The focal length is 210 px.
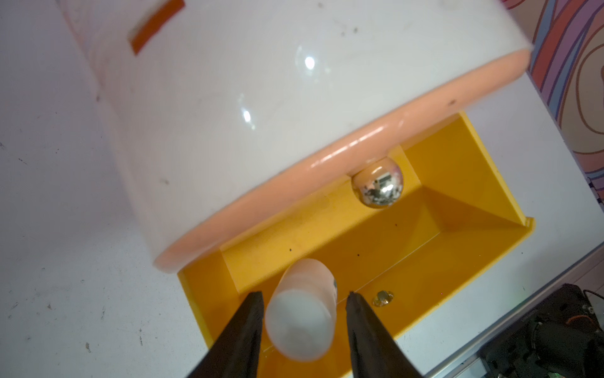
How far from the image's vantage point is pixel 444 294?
13.9 centimetres

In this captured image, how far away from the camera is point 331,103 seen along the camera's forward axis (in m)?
0.056

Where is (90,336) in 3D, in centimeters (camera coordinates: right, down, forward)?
(-25.0, 16.6, 24.7)

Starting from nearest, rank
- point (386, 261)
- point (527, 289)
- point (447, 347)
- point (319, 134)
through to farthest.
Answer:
point (319, 134) < point (386, 261) < point (447, 347) < point (527, 289)

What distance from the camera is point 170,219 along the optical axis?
2.71 inches

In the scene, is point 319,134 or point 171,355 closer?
point 319,134

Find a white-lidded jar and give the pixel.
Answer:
(299, 324)

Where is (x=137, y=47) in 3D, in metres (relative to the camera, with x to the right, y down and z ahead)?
(-0.054, -0.041, 0.068)

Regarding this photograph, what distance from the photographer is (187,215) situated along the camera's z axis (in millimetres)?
65

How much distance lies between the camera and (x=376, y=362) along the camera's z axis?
0.063 metres

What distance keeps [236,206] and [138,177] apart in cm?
4.6

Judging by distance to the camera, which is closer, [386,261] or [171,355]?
[386,261]

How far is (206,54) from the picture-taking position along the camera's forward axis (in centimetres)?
6.0

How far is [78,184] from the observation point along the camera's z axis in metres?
0.268

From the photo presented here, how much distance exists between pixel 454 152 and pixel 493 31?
0.135 m

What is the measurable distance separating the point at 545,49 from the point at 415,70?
0.606 m

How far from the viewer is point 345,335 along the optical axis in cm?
15.2

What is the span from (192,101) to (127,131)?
0.115 feet
